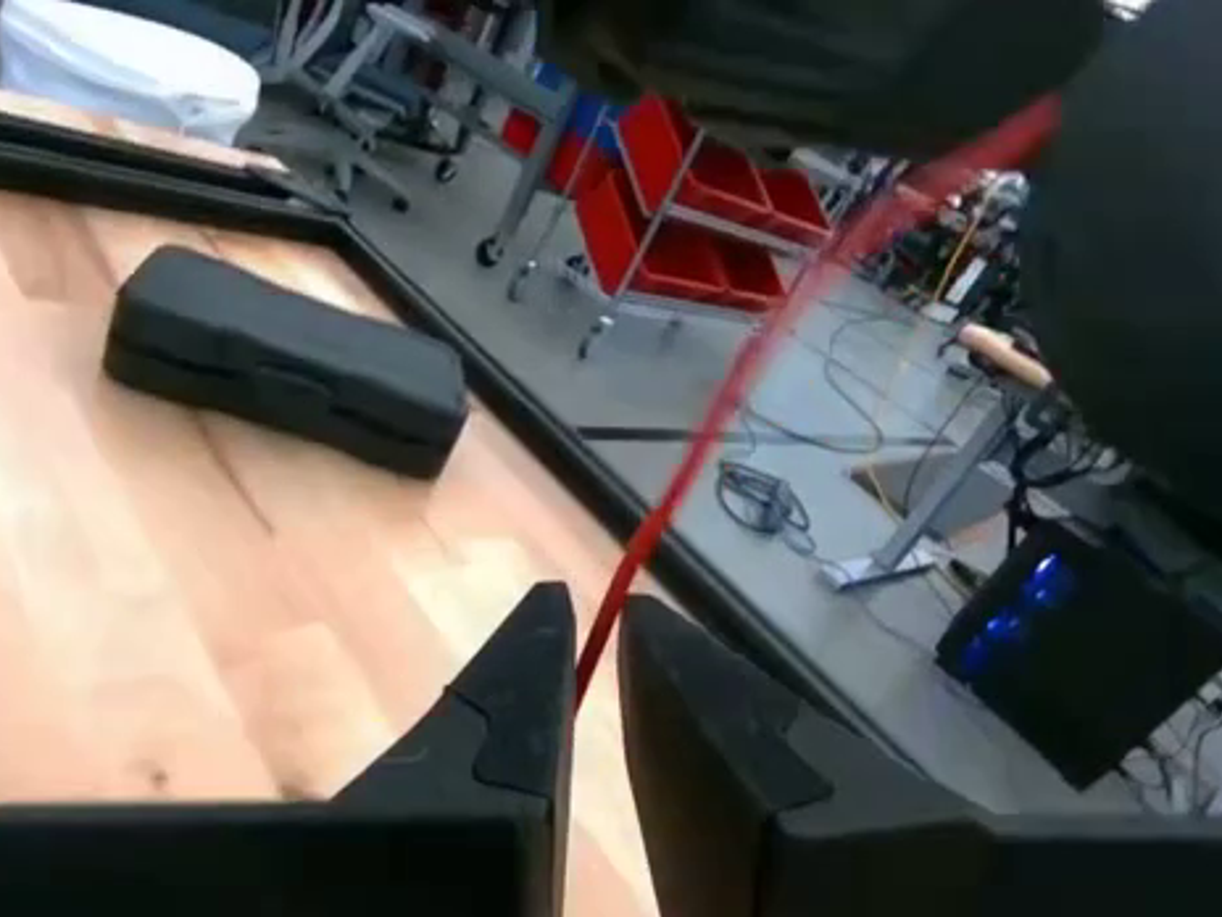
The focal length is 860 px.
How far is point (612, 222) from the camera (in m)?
3.005
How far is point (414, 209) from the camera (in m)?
3.545
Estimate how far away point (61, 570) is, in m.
0.267
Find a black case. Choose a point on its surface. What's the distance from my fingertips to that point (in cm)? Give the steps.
Where the fingertips would meet: at (600, 624), depth: about 10.9 cm
Black case: at (225, 343), depth: about 35.9 cm
Forward = object depth - fingertip depth = 35.9 - 10.9 = 25.0 cm
Right of the fingertips: about -13.4 cm
Down from the fingertips: about -7.5 cm
Distance = sqrt(forward^2 + right^2 + down^2) = sqrt(25.0^2 + (-13.4)^2 + (-7.5)^2) = 29.3 cm
